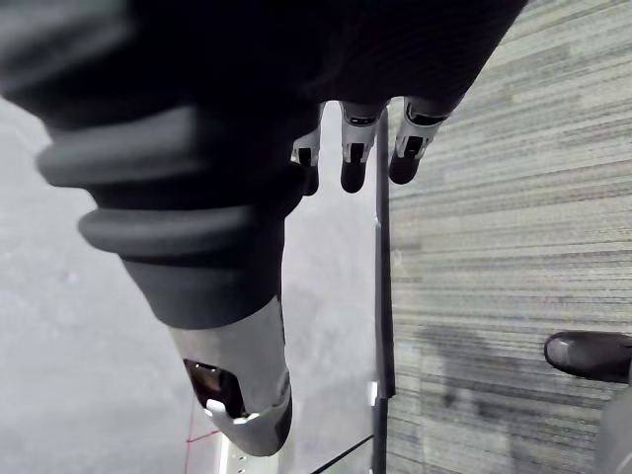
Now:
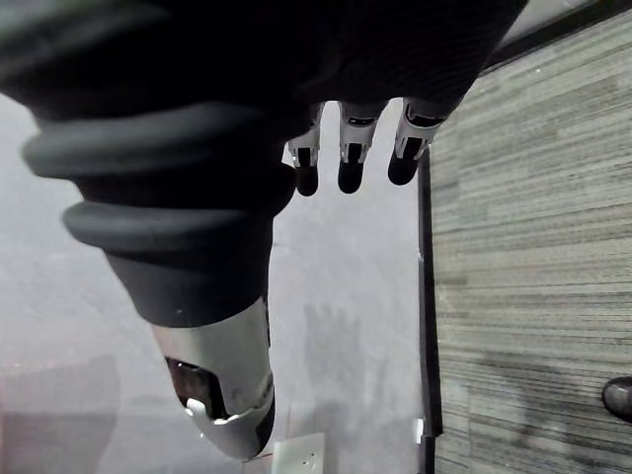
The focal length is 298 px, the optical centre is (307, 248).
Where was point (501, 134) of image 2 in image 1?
hidden
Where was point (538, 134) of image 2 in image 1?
[494, 99]
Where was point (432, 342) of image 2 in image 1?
[386, 306]
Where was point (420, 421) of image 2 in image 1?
[374, 384]
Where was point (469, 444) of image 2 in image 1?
[420, 403]
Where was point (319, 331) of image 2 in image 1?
hidden
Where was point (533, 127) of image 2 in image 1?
[490, 92]
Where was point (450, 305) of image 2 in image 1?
[405, 270]
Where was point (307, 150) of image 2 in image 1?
on the gripper
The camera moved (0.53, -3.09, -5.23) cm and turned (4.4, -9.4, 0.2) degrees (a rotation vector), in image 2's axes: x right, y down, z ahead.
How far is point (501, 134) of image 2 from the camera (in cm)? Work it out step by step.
Match in image 1: hidden, so can't triangulate
Depth ≈ 72.1 cm
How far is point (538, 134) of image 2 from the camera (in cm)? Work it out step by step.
Match in image 1: (494, 99)
Lens distortion: small
With the camera's turn undone = (494, 99) rotated by (-4.4, 9.4, -0.2) degrees = (561, 109)
Parallax in y = 109 − 134 = -25 px
Pixels from centre = 109 − 248 = -139 px
Depth = (focal length × move down − pixels from centre × move ahead) ÷ parallax = (298 × (-3.09) − (-139) × (-5.23)) ÷ (-25) = (-920.82 − 726.97) ÷ (-25) = -1647.79 ÷ (-25) = 65.9 cm
